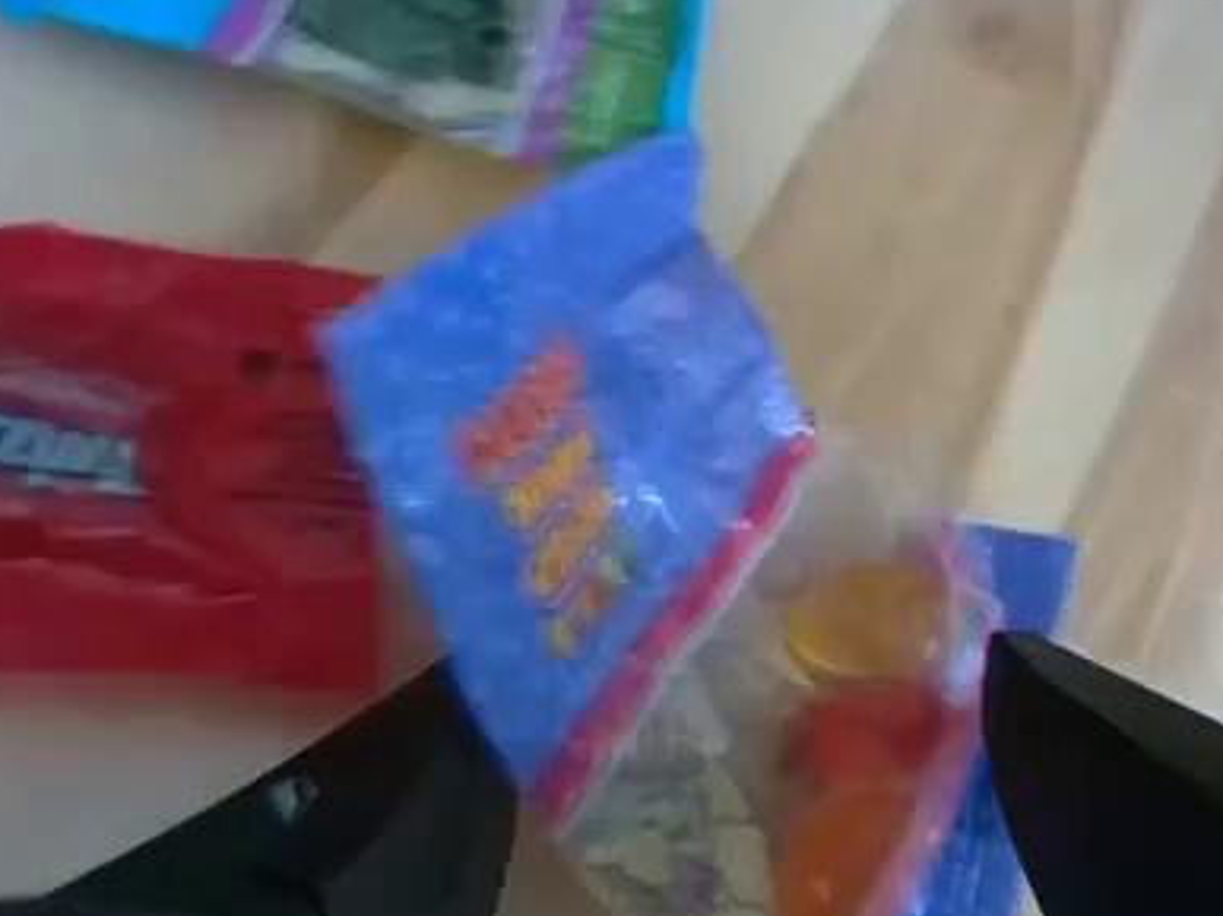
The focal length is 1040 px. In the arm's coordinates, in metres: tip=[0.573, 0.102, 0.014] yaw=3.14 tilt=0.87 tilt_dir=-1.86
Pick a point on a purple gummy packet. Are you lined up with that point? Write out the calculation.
Purple gummy packet: pixel (692, 635)
Spot straight below the gripper: (780, 687)
Error right in the image ≈ -0.012 m
Error up in the image ≈ 0.002 m
Image right, in the arm's axes = (cos(yaw), sin(yaw)) = (cos(3.14), sin(3.14)) = (-1.000, 0.002)
Image up, in the arm's axes = (-sin(yaw), cos(yaw)) = (-0.002, -1.000)
Move = error right × image right + error up × image up = -0.012 × (-1.000, 0.002) + 0.002 × (-0.002, -1.000) = (0.012, -0.002) m
Goal = tip + move = (0.573, 0.102) + (0.012, -0.002) = (0.585, 0.100) m
Length of the move = √(0.012² + (-0.002)²) = 0.012 m
Lined up (within 0.02 m)? 0.012 < 0.02, so yes
